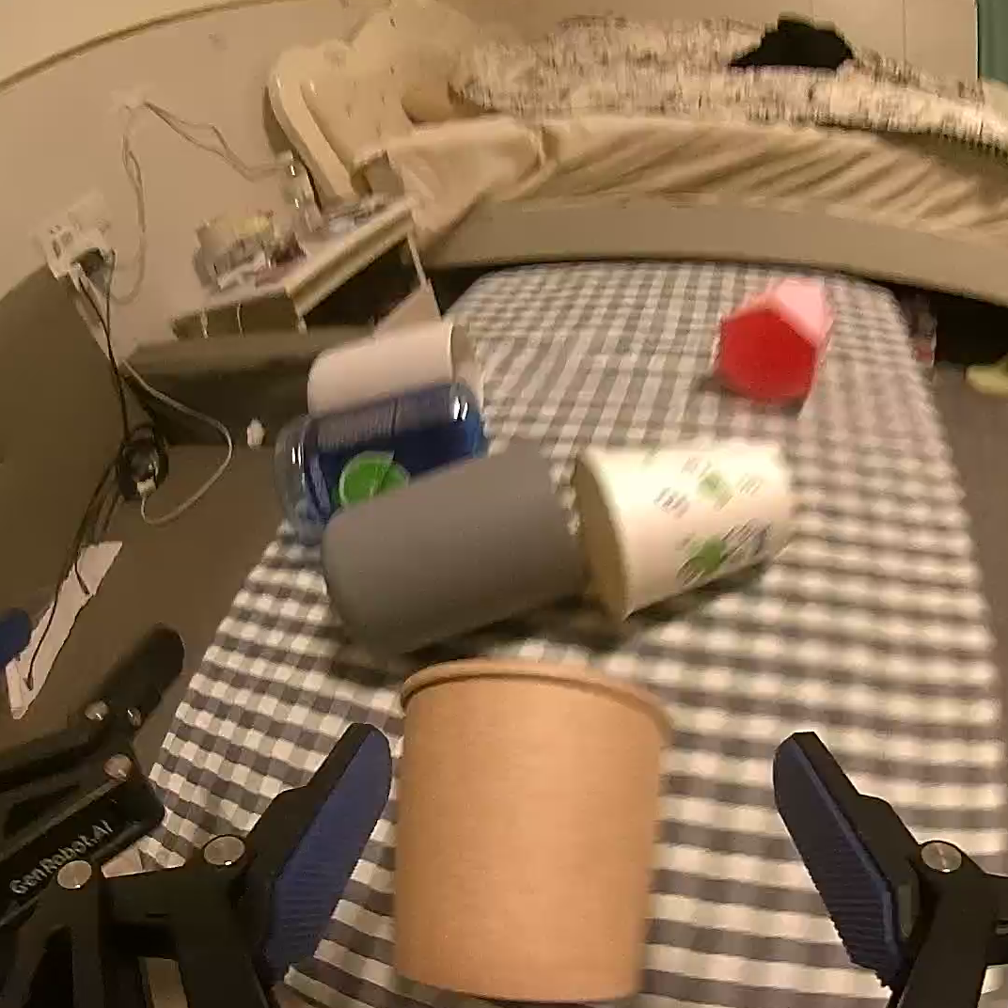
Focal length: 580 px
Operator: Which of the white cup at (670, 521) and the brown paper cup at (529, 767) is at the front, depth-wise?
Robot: brown paper cup
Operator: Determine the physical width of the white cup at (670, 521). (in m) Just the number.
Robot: 0.058
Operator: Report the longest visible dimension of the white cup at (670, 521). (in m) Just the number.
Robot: 0.090
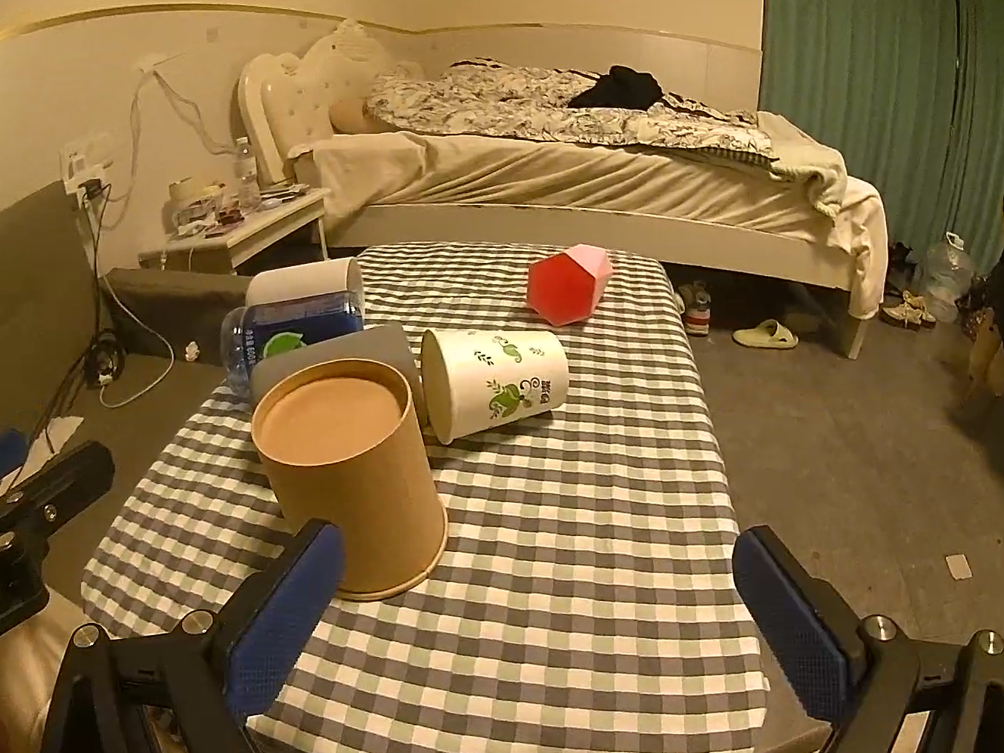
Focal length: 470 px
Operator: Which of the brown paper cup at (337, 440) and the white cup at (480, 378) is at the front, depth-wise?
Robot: brown paper cup
